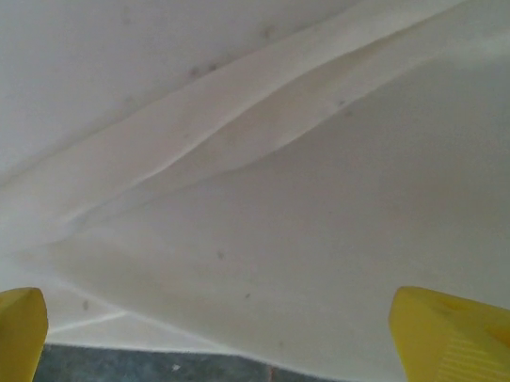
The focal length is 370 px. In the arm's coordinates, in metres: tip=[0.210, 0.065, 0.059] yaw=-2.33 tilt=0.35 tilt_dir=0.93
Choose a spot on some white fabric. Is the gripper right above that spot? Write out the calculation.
White fabric: pixel (253, 212)
Going straight down, the gripper lands at: (260, 208)
Error right in the picture ~ -0.002 m
Error up in the picture ~ -0.002 m
Picture right, in the arm's axes = (cos(yaw), sin(yaw)) = (cos(-2.33), sin(-2.33)) = (-0.688, -0.725)
Picture up, in the arm's axes = (-sin(yaw), cos(yaw)) = (0.725, -0.688)
Move = error right * picture right + error up * picture up = -0.002 * (-0.688, -0.725) + (-0.002) * (0.725, -0.688) = (0.000, 0.003) m
New position = tip + move = (0.210, 0.065) + (0.000, 0.003) = (0.210, 0.068) m
Distance to move = sqrt(0.000**2 + 0.003**2) = 0.003 m
Lined up (within 0.02 m)? 0.003 < 0.02, so yes
